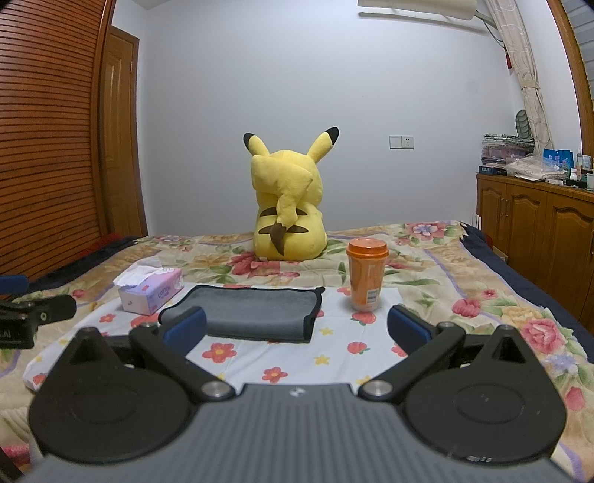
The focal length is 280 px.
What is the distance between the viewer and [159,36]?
5.215 ft

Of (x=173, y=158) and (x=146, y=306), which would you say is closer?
(x=146, y=306)

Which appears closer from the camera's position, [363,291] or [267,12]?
[363,291]

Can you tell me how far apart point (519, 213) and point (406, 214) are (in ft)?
2.67

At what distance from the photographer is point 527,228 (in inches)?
43.91

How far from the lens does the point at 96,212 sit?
936 mm

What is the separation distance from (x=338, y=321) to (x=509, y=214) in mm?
1465

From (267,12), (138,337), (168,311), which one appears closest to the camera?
(138,337)

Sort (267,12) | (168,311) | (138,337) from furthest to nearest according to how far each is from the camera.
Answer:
(267,12) → (168,311) → (138,337)

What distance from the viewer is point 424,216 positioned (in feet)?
5.97

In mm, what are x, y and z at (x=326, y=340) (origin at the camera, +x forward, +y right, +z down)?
(451, 47, 165)

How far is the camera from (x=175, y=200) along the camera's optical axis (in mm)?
1980

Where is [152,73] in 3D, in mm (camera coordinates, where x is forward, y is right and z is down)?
(1690, -1198, -1396)

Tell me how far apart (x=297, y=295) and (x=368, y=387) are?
54.3cm

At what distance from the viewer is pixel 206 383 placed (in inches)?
2.25

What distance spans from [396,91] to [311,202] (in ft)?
4.22

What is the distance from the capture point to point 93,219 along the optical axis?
917 millimetres

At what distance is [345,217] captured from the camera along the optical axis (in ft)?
6.19

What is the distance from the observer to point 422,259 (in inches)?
32.37

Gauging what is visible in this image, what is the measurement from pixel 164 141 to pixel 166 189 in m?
0.38

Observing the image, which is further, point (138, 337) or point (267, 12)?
point (267, 12)

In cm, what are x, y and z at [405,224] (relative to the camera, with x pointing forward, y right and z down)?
(113.2, 46.4, -8.4)

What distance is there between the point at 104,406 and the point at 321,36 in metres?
2.12
